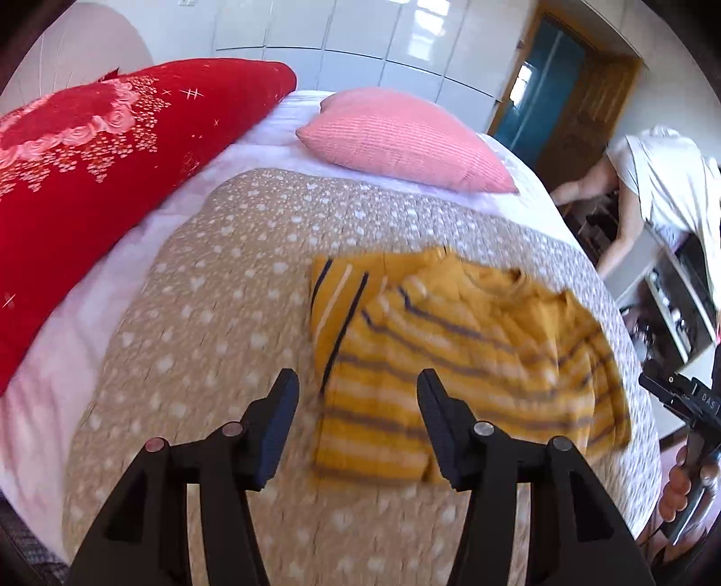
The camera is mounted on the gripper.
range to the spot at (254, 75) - 46.1cm
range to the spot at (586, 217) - 159.1cm
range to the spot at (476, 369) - 23.7cm
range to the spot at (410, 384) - 21.6cm
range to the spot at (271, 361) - 22.8cm
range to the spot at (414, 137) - 39.1cm
